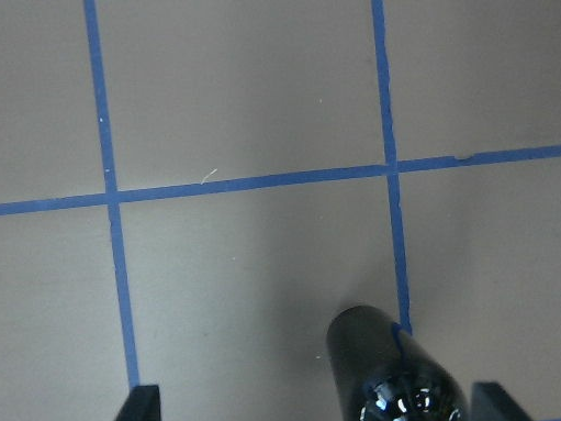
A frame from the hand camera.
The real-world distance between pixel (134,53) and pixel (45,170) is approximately 13 centimeters.
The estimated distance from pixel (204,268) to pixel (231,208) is 6 centimeters.
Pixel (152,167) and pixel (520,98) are 32 centimeters apart.
